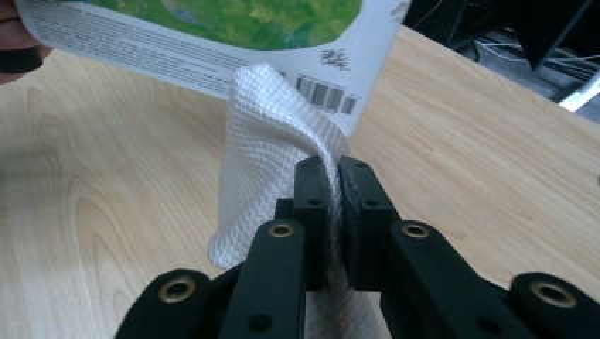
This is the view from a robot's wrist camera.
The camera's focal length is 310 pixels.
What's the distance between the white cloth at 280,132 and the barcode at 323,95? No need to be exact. 4 centimeters.
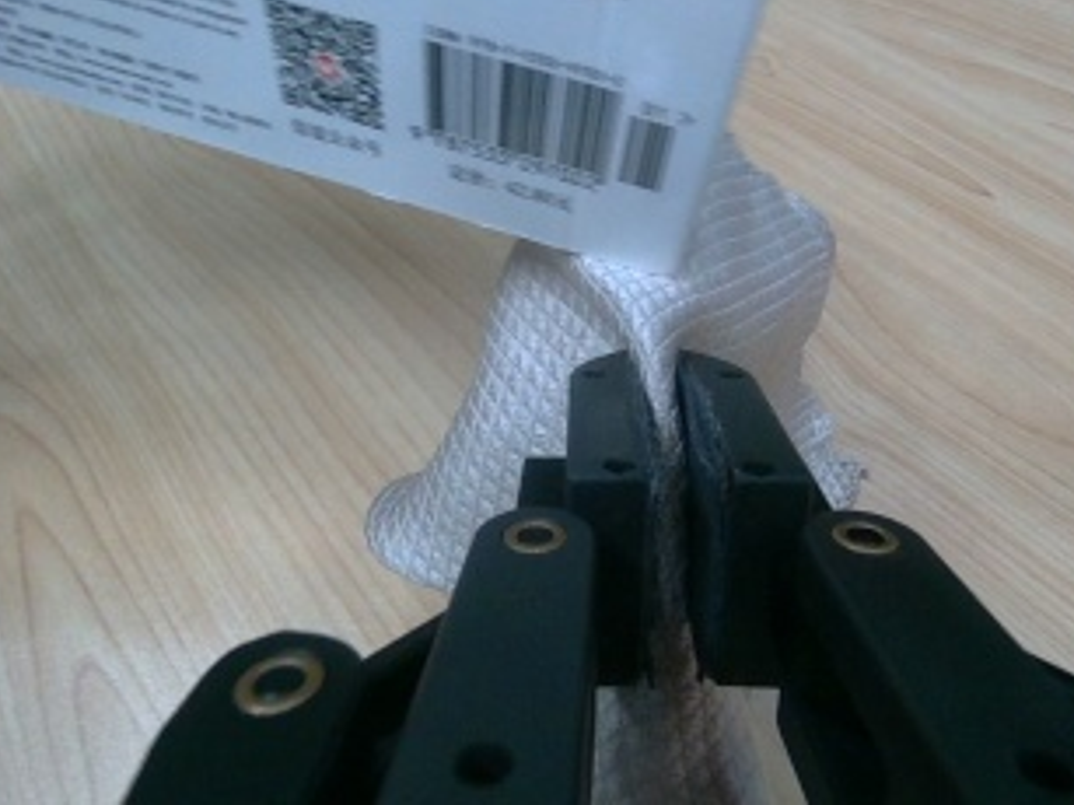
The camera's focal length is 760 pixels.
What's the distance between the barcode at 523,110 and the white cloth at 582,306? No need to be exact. 3 centimeters.
